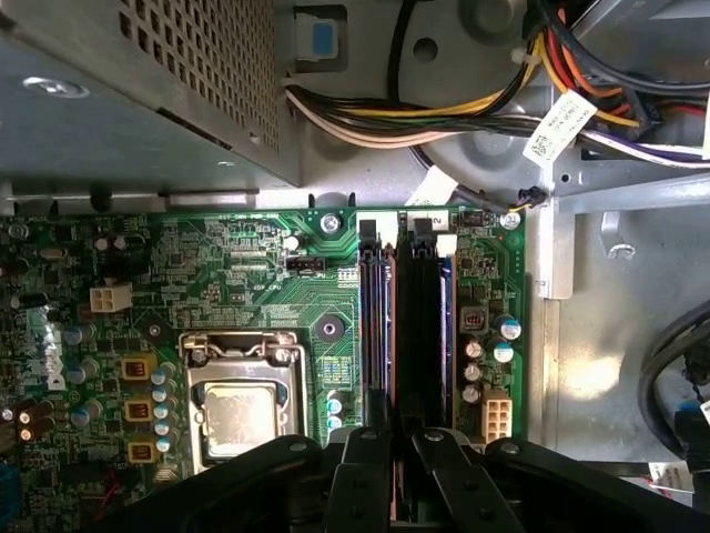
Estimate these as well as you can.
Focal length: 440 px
- What's the distance to the motherboard located at 256,279 from the camera position? Answer in cm. A rough figure will do.
- 18 cm
- Estimate how far from the lens the white plug located at 497,413 is. Answer in cm. A rough figure will do.
- 17 cm
- Where along the depth axis is the surface at 346,327, counting from the camera? Answer in cm. A rough figure will do.
- 18 cm
- What's the range from the camera to the surface at 673,356? Answer in cm. A rough figure will do.
- 18 cm
